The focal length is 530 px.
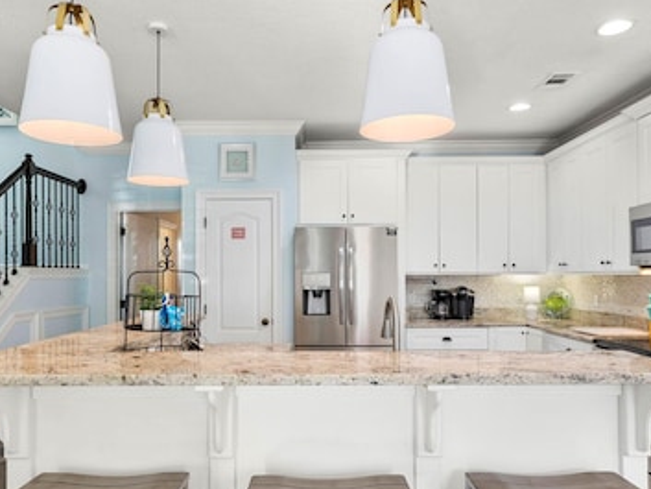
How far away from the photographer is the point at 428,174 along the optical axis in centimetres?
499

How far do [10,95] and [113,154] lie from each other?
1.63m

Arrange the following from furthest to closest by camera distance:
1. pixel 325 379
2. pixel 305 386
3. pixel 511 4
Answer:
pixel 511 4, pixel 305 386, pixel 325 379

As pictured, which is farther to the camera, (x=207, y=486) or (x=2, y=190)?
(x=2, y=190)

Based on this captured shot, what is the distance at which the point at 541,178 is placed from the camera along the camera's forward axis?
4.99 meters

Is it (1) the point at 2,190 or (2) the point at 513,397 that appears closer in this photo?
(2) the point at 513,397

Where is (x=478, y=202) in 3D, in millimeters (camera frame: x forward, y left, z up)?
(4964, -1392, 372)

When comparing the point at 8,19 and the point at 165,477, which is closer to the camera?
the point at 165,477

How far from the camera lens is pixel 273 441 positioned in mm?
1683

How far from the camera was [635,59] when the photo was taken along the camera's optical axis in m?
3.35

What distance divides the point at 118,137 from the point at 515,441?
161 cm

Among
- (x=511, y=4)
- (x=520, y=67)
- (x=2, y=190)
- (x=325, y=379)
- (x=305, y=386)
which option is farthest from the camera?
(x=2, y=190)

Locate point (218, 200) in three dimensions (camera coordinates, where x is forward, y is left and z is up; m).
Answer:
(4.57, 0.92, 0.37)

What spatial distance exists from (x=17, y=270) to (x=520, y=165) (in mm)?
4457

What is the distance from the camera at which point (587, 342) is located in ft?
12.0

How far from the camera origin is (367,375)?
1.44 meters

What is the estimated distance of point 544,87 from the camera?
3805mm

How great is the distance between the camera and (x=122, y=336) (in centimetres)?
257

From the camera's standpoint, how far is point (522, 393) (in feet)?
5.62

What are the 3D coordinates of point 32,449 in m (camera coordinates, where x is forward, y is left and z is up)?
(1.67, 0.96, -0.67)

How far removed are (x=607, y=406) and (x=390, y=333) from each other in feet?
8.60

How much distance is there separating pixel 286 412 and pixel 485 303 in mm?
3937

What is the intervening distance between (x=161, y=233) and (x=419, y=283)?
116 inches
